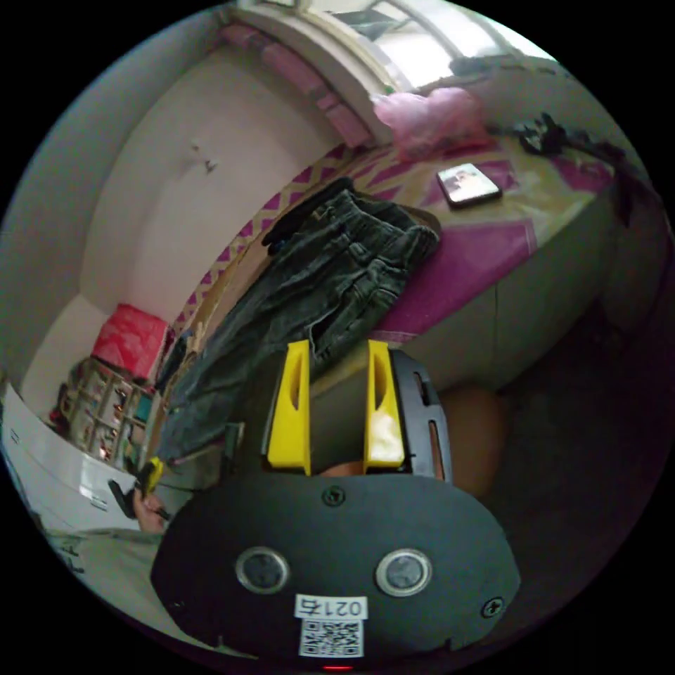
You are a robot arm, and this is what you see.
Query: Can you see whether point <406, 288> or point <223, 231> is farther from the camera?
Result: Point <223, 231> is the more distant one.
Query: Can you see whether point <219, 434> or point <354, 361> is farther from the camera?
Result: Point <219, 434> is the more distant one.
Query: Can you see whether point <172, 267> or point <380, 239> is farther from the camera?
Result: Point <172, 267> is the more distant one.
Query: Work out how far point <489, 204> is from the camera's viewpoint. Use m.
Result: The camera is 0.248 meters from point <489, 204>.
